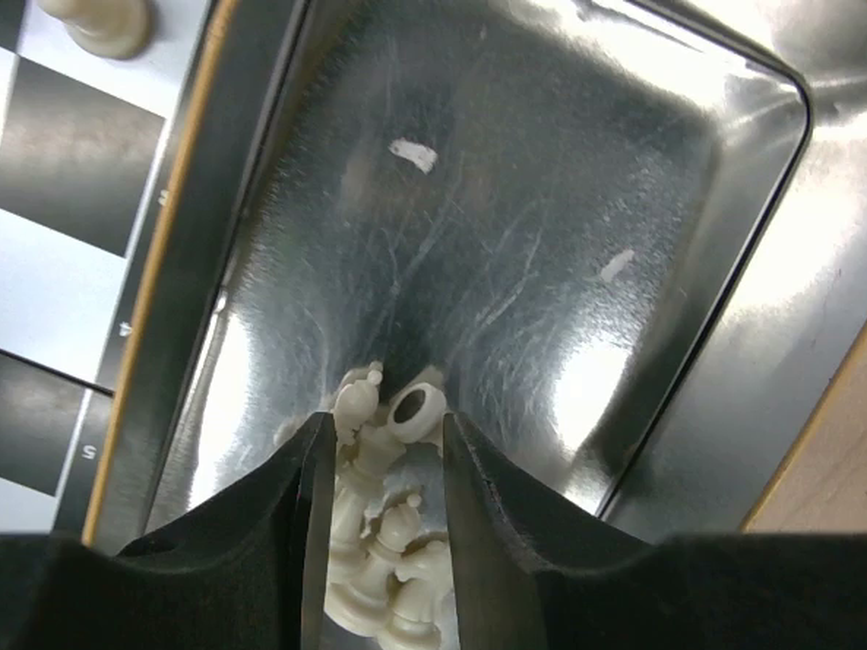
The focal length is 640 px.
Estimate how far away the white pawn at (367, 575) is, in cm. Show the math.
Actual size: about 3.4 cm
Opposite edges: (349, 630), (390, 508)
Size in pixels = sqrt((390 - 349)^2 + (630 - 508)^2) = 129 px
Distance from the camera = focal length * actual size / size in pixels = 640 * 3.4 / 129 = 16.9 cm
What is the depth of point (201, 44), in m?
0.126
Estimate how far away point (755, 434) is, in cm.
12.8
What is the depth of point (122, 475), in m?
0.134
